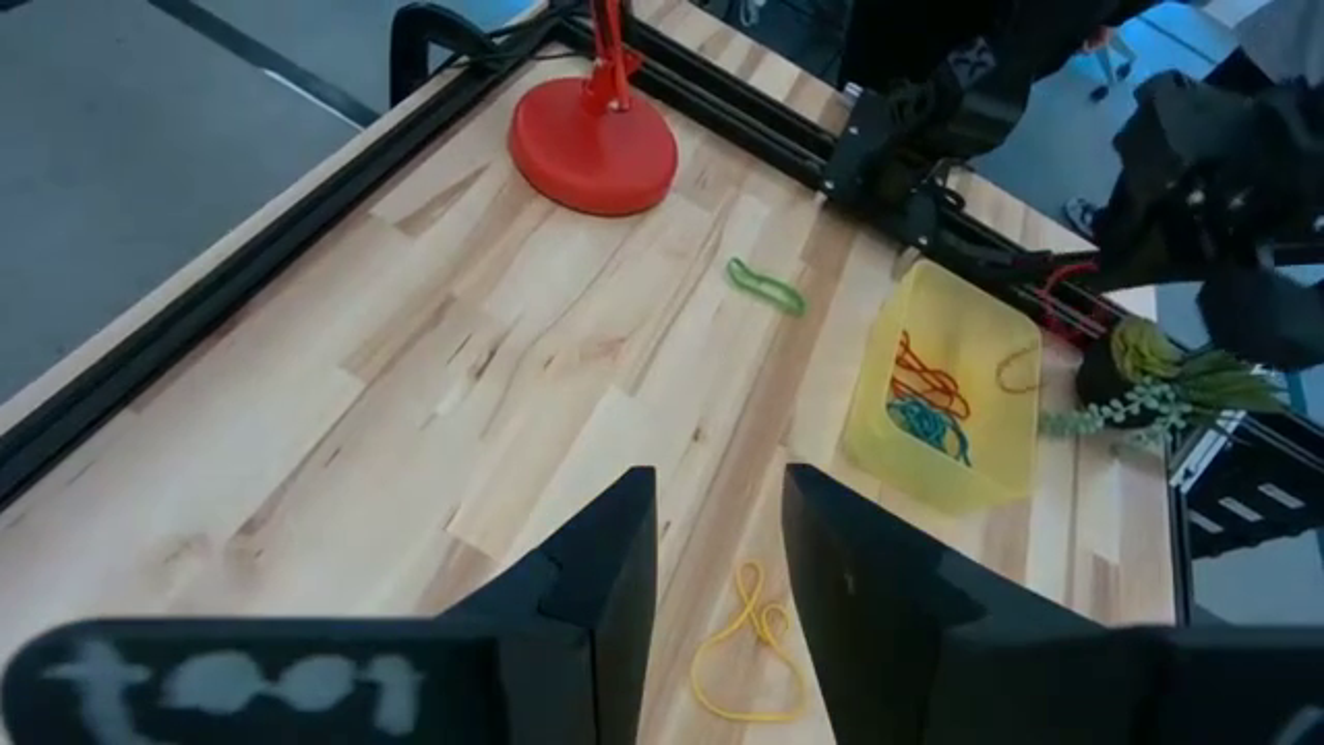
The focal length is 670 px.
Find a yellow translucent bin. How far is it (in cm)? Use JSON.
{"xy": [967, 330], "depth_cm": 62.8}
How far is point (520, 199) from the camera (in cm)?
54.9
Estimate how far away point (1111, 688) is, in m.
0.041
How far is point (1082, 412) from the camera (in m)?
0.615
